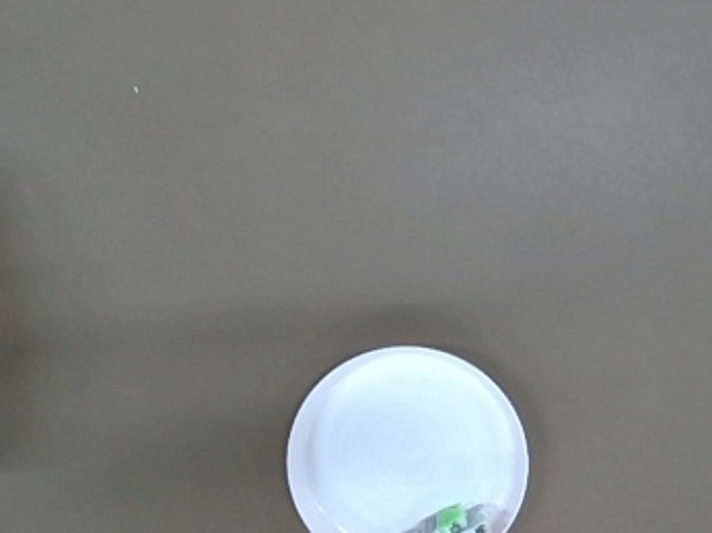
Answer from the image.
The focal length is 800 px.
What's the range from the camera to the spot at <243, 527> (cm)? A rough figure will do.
approximately 64 centimetres
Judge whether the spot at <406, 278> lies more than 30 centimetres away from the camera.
yes
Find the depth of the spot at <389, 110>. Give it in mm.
approximately 599 millimetres
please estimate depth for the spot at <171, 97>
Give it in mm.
approximately 620 millimetres
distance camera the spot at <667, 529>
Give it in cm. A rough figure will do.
approximately 60 centimetres
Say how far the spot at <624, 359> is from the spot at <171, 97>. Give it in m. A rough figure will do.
approximately 0.40 metres
